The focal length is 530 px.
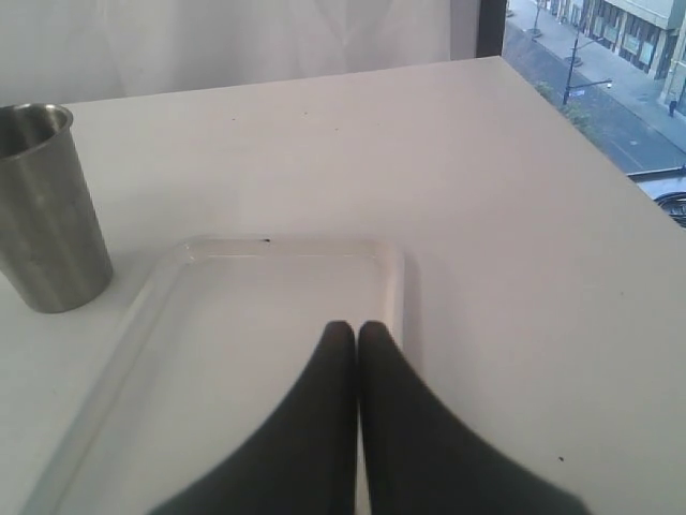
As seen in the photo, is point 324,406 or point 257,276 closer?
point 324,406

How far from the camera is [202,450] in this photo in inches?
11.17

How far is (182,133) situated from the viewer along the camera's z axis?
24.59 inches

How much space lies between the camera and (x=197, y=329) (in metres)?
0.357

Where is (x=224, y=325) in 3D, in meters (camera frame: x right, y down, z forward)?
(-0.079, 0.063, 0.359)

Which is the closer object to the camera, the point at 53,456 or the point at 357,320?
the point at 53,456

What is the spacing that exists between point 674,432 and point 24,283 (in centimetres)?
40.4

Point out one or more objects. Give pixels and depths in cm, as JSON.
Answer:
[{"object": "tray", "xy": [391, 269], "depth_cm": 39.5}, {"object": "steel tumbler", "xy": [48, 209], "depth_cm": 33.4}]

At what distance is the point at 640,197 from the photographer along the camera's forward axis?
460 mm

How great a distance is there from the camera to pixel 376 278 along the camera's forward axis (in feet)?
1.279

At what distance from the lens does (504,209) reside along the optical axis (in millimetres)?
455

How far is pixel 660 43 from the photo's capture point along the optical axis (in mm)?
2000

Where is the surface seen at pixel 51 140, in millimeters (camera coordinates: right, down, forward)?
(-174, -56, 320)

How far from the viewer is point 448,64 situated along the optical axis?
30.41 inches

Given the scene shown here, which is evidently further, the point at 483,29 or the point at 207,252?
the point at 483,29

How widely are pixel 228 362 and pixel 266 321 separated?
40 millimetres

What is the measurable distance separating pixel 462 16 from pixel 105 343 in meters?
0.690

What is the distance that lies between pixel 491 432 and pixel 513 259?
0.155 m
